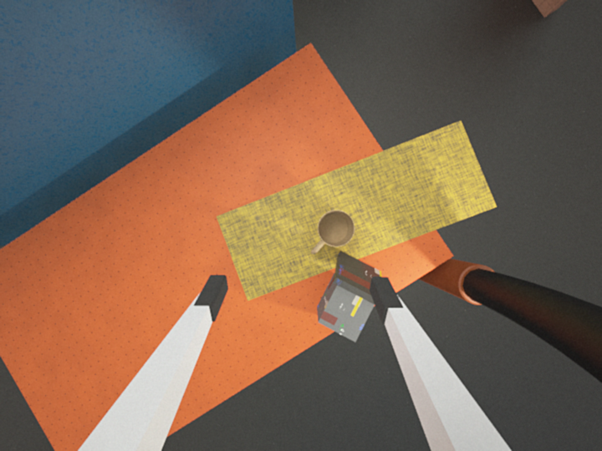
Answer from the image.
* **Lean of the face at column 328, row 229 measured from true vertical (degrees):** 90°
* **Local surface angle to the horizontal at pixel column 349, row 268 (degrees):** 66°
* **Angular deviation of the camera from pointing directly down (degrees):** 3°
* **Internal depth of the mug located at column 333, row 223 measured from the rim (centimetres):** 6 cm
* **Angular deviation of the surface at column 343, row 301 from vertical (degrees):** 90°
